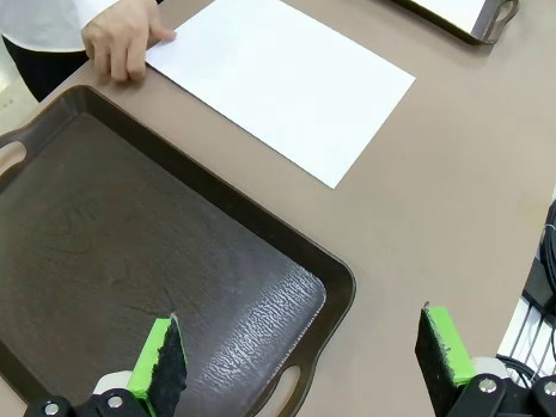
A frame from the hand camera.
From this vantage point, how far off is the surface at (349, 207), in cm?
about 45.3 cm

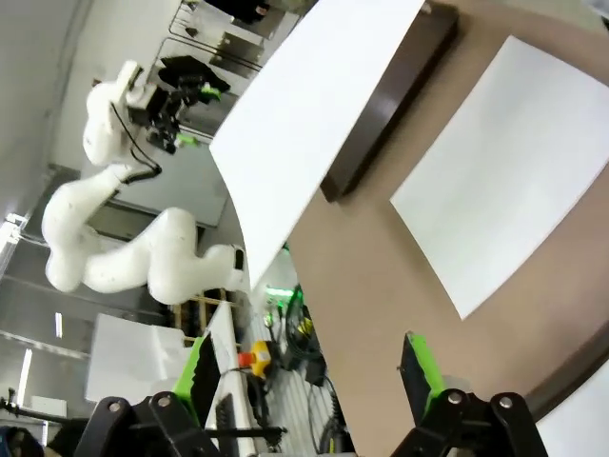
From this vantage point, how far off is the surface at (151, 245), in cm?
about 79.8 cm

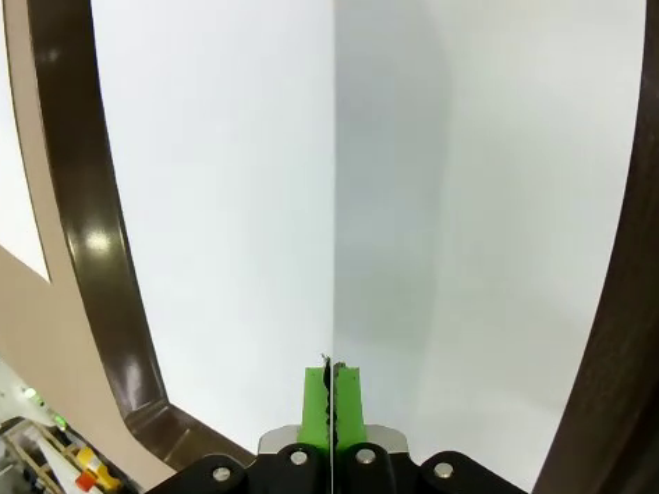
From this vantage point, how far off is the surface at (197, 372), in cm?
about 27.4 cm

